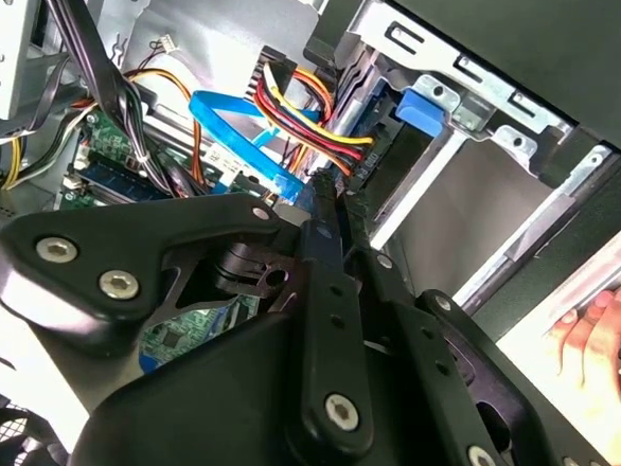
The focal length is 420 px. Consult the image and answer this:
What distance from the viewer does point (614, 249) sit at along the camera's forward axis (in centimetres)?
35.4

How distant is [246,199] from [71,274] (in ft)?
0.183

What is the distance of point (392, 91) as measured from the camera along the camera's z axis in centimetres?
15.8

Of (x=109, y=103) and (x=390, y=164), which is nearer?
(x=390, y=164)

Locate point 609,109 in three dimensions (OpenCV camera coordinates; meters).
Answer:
(0.095, -0.039, 0.135)

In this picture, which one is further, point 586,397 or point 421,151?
point 586,397

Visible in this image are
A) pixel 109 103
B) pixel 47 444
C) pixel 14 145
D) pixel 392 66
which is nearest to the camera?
pixel 392 66

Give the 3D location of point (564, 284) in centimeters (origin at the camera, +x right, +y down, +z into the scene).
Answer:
(9.9, 2.0, 16.6)

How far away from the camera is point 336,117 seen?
199mm

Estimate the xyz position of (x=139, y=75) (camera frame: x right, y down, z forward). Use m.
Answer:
(-0.115, -0.106, 0.278)

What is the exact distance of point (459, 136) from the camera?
0.520 ft

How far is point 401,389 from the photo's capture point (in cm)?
8.4

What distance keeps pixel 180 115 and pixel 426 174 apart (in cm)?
21.2

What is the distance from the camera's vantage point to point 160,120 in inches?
12.34

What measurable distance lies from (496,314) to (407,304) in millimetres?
83

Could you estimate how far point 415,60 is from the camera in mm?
134

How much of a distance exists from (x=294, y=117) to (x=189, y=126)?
17.8 centimetres

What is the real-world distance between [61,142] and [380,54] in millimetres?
260

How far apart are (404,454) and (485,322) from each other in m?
0.122

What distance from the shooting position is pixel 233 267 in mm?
108

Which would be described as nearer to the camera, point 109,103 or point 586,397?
point 109,103

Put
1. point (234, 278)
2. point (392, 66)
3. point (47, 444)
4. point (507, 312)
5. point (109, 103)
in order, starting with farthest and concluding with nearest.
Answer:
point (47, 444) > point (109, 103) > point (507, 312) > point (392, 66) > point (234, 278)

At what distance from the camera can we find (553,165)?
0.484ft
